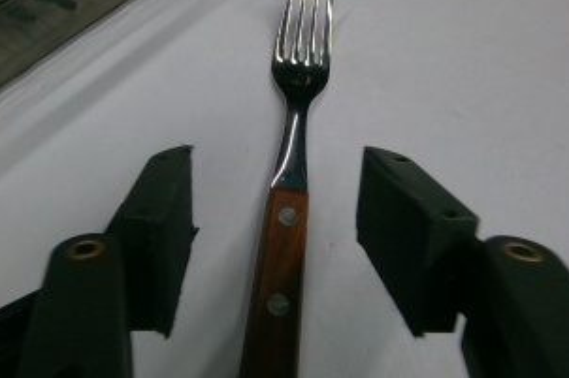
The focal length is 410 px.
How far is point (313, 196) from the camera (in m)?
0.142
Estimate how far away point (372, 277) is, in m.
0.128
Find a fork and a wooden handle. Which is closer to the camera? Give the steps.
Fork: pixel (300, 63), depth ≈ 17.1 cm
Wooden handle: pixel (270, 358), depth ≈ 10.7 cm
Comparison: 10.7 < 17.1
Closer to the camera: wooden handle
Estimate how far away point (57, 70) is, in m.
0.168
